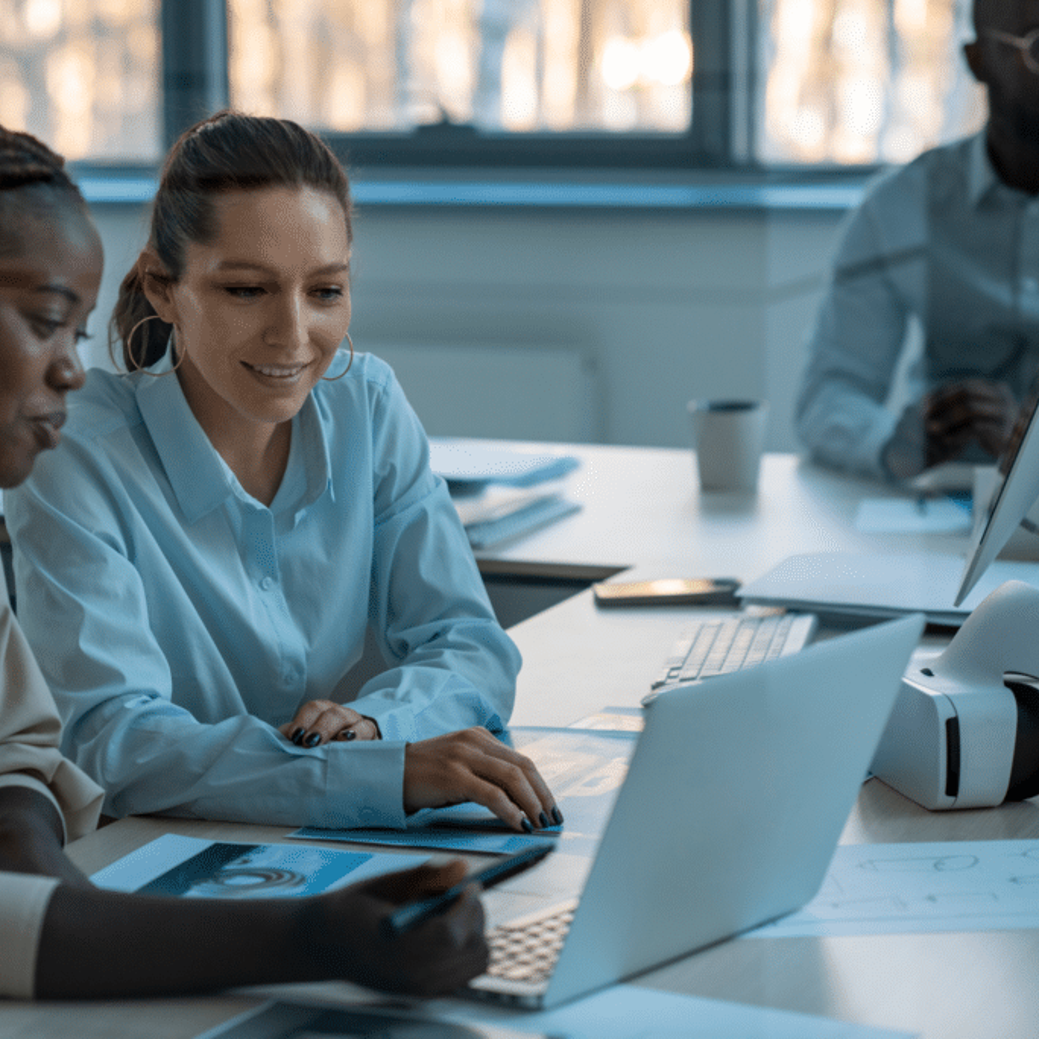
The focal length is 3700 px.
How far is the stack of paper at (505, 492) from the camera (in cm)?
442.1
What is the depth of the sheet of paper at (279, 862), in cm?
326.0
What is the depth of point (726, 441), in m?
4.460
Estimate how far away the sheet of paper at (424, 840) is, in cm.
333.4
